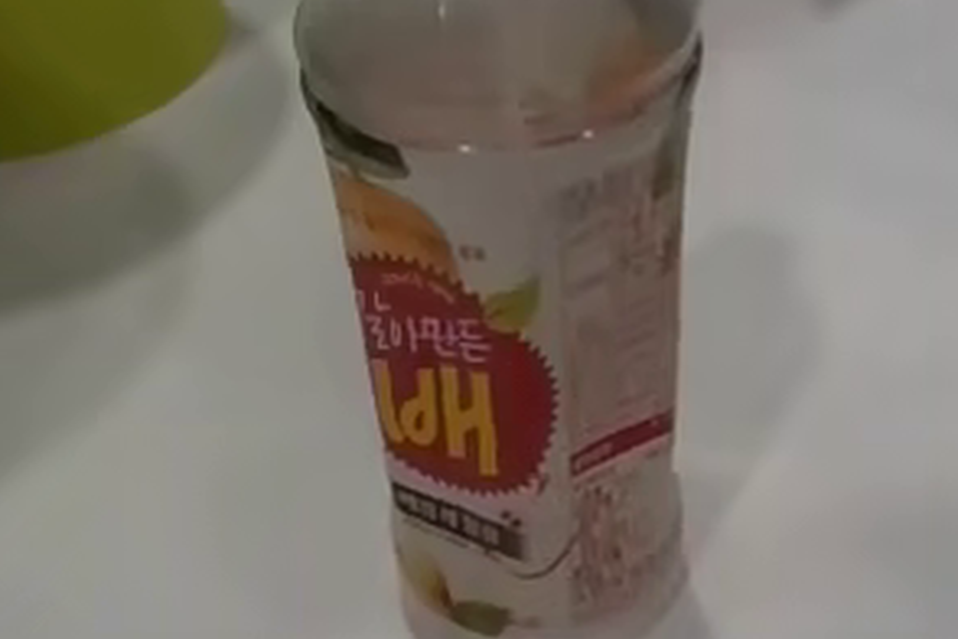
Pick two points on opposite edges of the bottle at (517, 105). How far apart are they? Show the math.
Actual size ≈ 6.1 cm
Edges: (311, 105), (689, 105)
Size in pixels = 689 - 311 = 378 px
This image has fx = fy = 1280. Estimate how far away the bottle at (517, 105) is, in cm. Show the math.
Distance = focal length · actual size / size in pixels = 1280 · 6.1 / 378 = 20.7 cm
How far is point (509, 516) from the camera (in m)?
0.256
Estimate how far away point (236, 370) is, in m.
0.376
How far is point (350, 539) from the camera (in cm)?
32.8
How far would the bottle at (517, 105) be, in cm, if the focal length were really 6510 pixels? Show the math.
Distance = focal length · actual size / size in pixels = 6510 · 6.1 / 378 = 105.1 cm
